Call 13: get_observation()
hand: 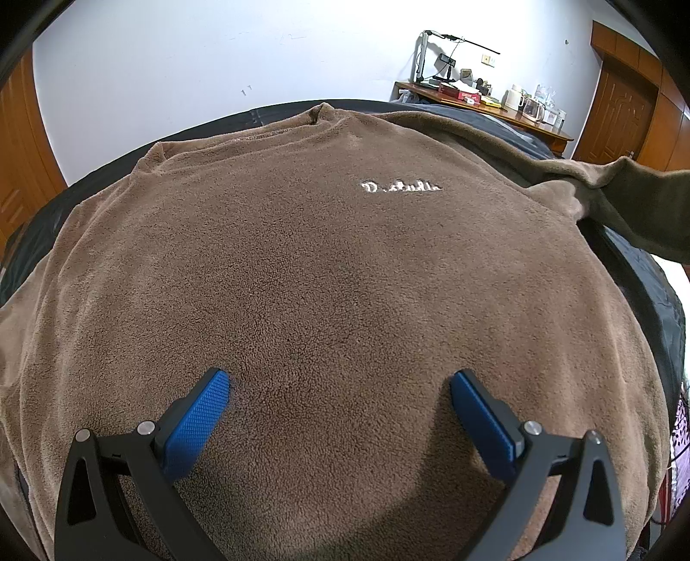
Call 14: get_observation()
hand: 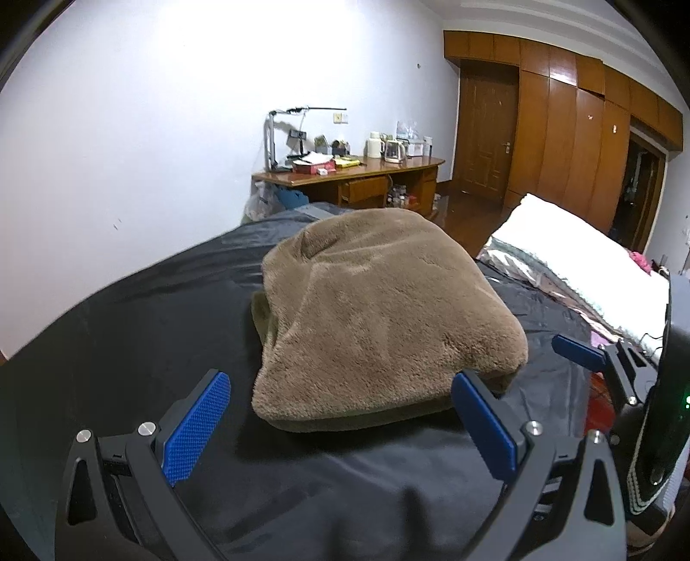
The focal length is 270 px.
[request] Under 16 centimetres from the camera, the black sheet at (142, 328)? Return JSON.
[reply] {"value": false}
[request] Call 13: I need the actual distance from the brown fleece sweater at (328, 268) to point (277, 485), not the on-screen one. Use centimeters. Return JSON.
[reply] {"value_cm": 10.9}
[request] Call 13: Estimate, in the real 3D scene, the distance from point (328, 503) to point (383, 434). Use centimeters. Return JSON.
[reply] {"value_cm": 3.6}
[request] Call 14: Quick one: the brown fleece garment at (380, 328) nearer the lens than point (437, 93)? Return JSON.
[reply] {"value": true}
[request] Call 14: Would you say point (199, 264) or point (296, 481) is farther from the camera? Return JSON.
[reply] {"value": "point (199, 264)"}
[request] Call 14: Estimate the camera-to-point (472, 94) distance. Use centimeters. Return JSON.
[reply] {"value_cm": 232.8}
